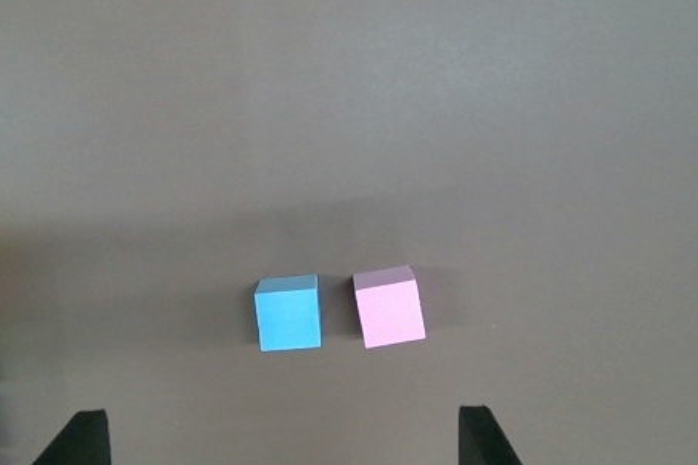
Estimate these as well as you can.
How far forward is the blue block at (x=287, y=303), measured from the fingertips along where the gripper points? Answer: around 16.4 inches
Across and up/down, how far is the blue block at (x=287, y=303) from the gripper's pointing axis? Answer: 0.9 inches left; 3.5 inches down
